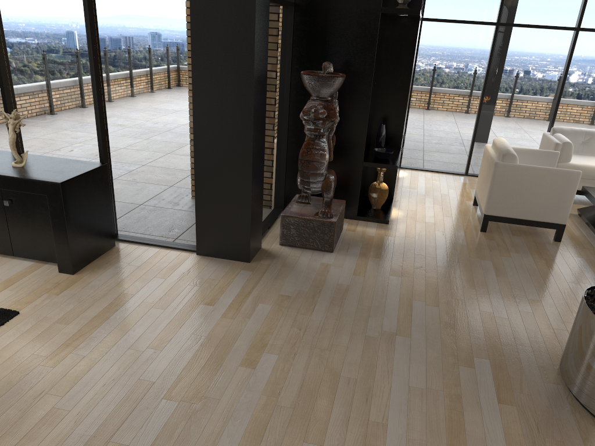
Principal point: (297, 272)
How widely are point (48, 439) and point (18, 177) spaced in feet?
7.01

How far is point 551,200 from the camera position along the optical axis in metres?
5.16

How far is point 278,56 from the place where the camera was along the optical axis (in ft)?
15.5

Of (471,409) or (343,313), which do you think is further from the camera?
(343,313)

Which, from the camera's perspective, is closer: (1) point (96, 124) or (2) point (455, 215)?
(1) point (96, 124)

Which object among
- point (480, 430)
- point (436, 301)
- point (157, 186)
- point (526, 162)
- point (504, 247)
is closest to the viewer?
point (480, 430)

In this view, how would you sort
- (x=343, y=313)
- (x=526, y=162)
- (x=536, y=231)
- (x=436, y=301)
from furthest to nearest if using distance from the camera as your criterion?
(x=526, y=162), (x=536, y=231), (x=436, y=301), (x=343, y=313)

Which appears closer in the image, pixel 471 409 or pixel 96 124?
pixel 471 409

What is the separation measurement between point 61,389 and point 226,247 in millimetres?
1930

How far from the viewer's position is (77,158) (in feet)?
14.6

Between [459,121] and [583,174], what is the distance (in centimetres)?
184

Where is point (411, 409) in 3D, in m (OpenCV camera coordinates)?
(0.63, 0.76, 2.82)

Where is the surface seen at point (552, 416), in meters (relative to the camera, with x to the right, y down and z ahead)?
(1.41, 0.80, 2.84)

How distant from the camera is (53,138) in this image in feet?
14.5

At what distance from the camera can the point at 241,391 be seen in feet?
9.43

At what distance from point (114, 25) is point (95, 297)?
2.07m

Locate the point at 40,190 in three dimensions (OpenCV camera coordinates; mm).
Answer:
(-1875, -594, 3741)

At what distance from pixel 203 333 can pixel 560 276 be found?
3200 mm

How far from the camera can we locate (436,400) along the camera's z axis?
2.90 meters

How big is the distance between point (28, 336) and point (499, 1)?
676 centimetres

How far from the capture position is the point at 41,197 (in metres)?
3.87

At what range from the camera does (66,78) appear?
4175 millimetres

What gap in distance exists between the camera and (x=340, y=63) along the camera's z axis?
194 inches
